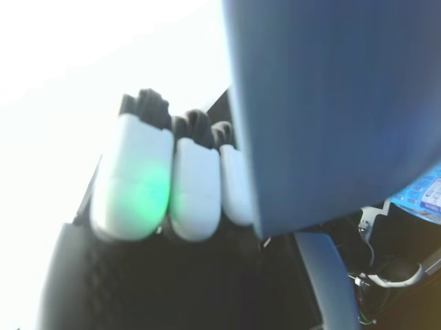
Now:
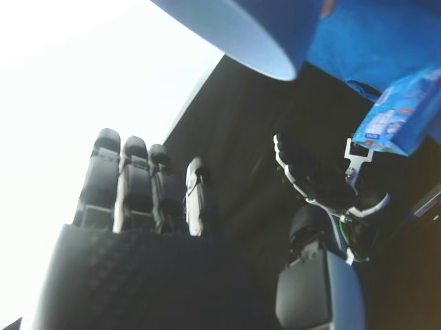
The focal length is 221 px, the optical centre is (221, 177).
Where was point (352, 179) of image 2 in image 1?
[366, 233]
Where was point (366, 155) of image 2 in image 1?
[382, 207]
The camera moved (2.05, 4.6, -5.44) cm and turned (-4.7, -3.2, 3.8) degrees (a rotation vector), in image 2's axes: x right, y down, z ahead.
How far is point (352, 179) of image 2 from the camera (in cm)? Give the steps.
Same point in image 1: (366, 233)
Lens distortion: small
Corrected for the turn = (366, 233) rotated by (4.7, 3.2, -3.8) degrees = (385, 206)
Shift in x = 385 − 352 = 33 px
Pixels from centre = 385 − 221 = 164 px
Depth = (focal length × move right − pixels from centre × move ahead) / shift = (221 × 2.05 − 164 × (-5.44)) / 33 = (453.05 − (-892.16)) / 33 = 1345.21 / 33 = 40.8 cm
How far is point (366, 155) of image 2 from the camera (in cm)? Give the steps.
Same point in image 1: (382, 207)
Lens distortion: too large to triangulate
Depth ≈ 40.4 cm
